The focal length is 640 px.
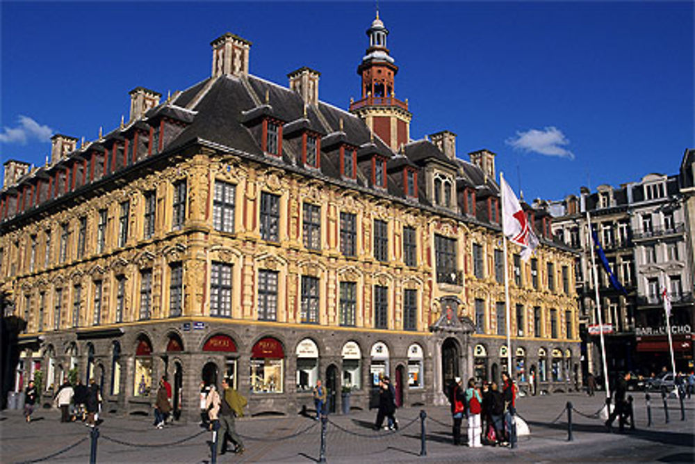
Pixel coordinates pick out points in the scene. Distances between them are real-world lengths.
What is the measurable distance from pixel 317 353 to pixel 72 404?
12.0 m

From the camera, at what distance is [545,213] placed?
51156mm

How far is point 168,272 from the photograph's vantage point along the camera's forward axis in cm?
2745

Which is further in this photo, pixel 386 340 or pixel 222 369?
pixel 386 340

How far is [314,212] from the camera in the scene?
103 feet

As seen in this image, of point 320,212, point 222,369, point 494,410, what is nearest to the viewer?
point 494,410

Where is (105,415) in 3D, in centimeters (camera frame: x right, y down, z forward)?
(-1086, 823, 2858)

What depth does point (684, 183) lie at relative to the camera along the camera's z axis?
55844 millimetres

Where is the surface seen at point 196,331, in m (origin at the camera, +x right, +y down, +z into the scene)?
(-6.02, 3.96, 25.38)

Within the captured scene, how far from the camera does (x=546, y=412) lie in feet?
98.1

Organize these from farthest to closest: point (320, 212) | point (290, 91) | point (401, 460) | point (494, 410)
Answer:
1. point (290, 91)
2. point (320, 212)
3. point (494, 410)
4. point (401, 460)

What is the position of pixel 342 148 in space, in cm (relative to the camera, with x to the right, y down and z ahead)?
(-27, -438, 3350)

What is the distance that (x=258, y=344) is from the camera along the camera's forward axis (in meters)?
27.6

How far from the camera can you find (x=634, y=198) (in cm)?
5997

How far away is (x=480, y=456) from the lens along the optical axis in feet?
52.5

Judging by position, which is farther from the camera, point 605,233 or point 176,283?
point 605,233

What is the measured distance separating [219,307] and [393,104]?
21.9 m

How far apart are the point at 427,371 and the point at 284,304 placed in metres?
11.4

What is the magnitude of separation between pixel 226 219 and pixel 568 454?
16922mm

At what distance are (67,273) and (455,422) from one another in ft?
82.0

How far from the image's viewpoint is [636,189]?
6009 cm

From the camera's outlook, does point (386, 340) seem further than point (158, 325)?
Yes

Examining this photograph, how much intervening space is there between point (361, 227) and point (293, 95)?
9.78 m
